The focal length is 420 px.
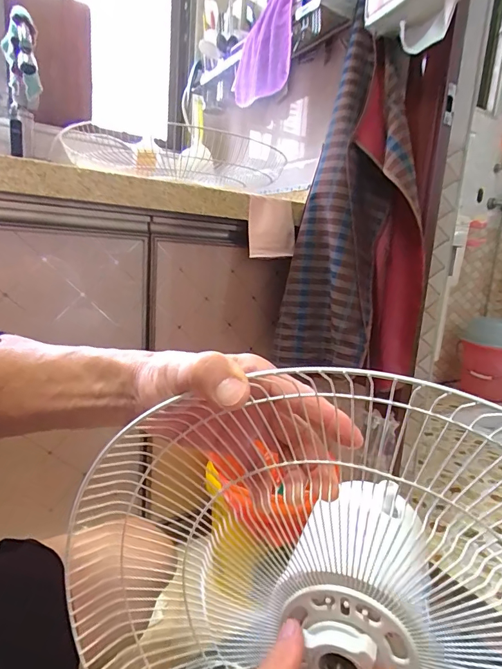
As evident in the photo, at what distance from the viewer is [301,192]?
102.1 cm

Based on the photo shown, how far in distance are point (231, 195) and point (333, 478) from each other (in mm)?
645

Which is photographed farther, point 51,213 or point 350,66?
point 350,66

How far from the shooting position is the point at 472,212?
2.193 metres

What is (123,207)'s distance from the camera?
712 millimetres

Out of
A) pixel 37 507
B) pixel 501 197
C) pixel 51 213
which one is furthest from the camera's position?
pixel 501 197

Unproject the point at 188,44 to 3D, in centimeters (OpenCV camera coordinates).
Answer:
(-19.8, -91.8, 131.4)

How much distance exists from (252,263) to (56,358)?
0.592 metres

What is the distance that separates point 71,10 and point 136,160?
0.377 m

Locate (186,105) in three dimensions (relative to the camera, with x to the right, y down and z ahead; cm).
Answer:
(-19.9, -70.4, 127.8)

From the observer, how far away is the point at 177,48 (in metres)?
1.361

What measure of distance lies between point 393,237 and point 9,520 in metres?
0.854

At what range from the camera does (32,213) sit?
2.140ft

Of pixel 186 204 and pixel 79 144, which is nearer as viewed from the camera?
pixel 186 204

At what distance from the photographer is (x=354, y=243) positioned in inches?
30.17

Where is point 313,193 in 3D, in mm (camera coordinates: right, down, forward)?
(119, -268, 792)

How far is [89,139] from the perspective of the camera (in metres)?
1.196

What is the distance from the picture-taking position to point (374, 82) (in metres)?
0.754

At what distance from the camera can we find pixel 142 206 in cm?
72.6

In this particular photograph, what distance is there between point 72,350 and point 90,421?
0.056 meters

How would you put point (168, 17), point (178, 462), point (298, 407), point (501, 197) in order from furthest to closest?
point (501, 197), point (168, 17), point (178, 462), point (298, 407)

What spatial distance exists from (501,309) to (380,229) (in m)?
1.878

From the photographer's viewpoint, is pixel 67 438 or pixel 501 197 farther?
pixel 501 197
